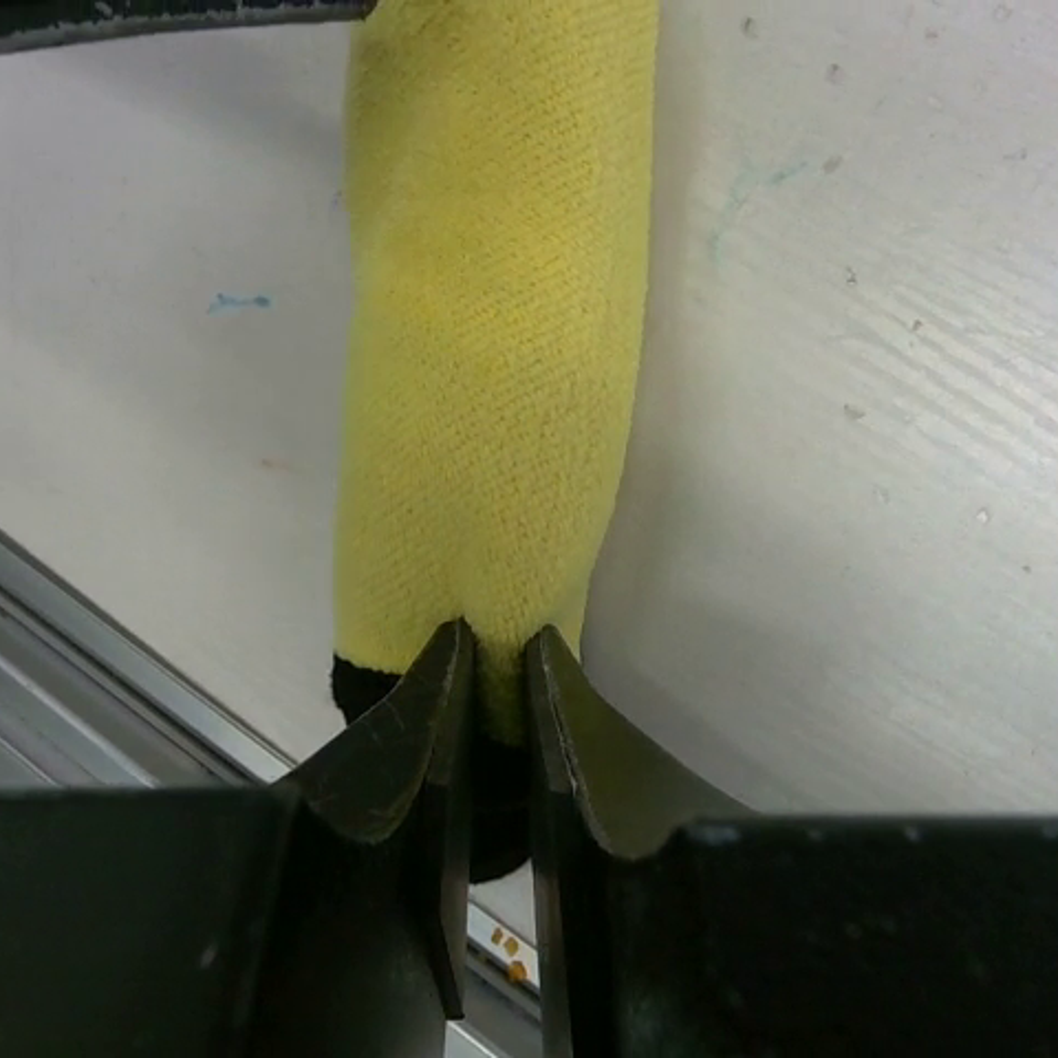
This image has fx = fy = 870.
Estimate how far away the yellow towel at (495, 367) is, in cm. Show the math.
Real size ≈ 4.9 cm
Edge pixels: (348, 362), (636, 373)
Size in pixels = √((636 - 348)² + (373 - 362)²) = 288 px
Depth = focal length · real size / size in pixels = 870 · 4.9 / 288 = 14.8 cm
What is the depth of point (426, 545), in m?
0.142
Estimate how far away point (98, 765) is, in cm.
21.2
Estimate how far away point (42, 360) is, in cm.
21.3
